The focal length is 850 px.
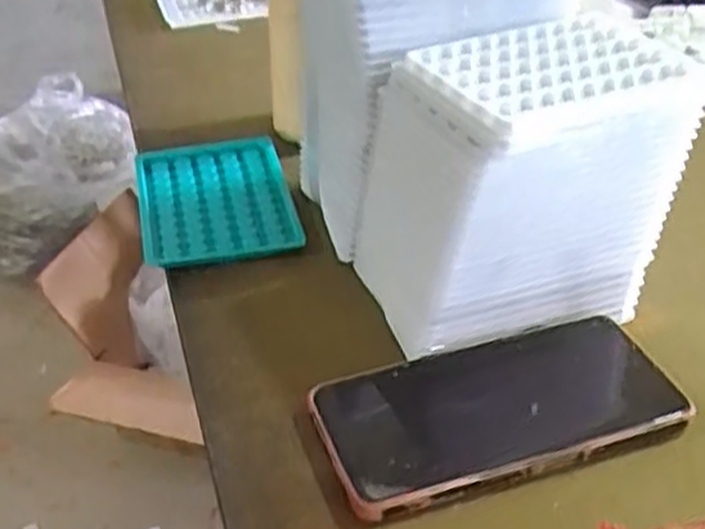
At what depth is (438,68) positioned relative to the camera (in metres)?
0.407

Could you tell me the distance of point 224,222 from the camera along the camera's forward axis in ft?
1.716

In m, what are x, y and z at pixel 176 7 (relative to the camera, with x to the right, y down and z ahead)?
(-0.159, -0.232, 0.772)

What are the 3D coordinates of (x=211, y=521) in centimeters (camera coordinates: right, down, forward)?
(-20.2, 37.0, 119.7)

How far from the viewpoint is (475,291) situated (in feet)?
1.340

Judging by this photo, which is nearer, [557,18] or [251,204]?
[557,18]

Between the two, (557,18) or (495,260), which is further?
(557,18)

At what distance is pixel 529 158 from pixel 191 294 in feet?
0.661

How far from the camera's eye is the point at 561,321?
44.2 cm

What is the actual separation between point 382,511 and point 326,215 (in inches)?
8.30

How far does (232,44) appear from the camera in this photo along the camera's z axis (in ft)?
2.503

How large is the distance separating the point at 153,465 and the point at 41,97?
2.394 feet

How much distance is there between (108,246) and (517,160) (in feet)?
3.092

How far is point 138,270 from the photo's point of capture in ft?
3.945

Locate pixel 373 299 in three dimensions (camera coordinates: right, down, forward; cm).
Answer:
(1.2, 1.9, 47.5)

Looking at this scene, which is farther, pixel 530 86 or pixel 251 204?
pixel 251 204

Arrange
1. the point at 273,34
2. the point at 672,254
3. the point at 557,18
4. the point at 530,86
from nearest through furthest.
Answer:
the point at 530,86, the point at 557,18, the point at 672,254, the point at 273,34

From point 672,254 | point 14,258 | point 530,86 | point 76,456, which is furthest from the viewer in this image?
point 14,258

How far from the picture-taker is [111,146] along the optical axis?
1513 mm

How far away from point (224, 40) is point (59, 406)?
56.3 cm

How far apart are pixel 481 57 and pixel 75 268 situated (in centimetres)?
90.5

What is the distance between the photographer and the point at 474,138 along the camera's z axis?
38.0cm

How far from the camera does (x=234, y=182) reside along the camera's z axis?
1.806 feet
